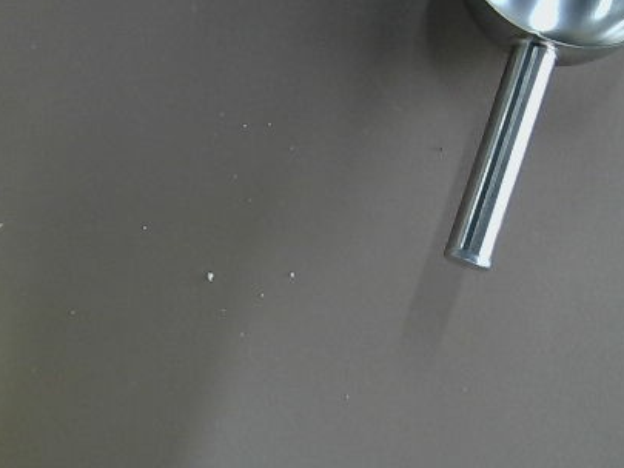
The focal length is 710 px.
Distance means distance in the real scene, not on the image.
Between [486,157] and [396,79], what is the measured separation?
0.229 feet

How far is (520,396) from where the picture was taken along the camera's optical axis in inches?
12.89

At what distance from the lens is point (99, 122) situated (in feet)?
1.08

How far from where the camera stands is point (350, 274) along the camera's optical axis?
0.33m

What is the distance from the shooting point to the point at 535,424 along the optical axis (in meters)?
0.33

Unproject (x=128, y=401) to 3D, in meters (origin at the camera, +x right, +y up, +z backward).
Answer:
(-0.083, -0.076, -0.329)

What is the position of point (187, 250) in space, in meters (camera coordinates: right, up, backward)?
(-0.057, -0.007, -0.328)

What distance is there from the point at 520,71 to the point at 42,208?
0.22m

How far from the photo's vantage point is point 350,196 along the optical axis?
0.33 m

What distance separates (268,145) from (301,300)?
7.3 centimetres

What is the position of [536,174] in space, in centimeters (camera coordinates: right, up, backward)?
(10.4, 2.8, -32.6)

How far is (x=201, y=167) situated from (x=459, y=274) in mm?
129

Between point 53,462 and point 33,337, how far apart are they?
57 millimetres

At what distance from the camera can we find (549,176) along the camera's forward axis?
32.6 cm

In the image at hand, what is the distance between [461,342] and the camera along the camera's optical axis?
0.33 meters

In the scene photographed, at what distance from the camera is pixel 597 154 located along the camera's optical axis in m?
0.33

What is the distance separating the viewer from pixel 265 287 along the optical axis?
12.92 inches

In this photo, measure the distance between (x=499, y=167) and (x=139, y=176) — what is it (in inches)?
6.33
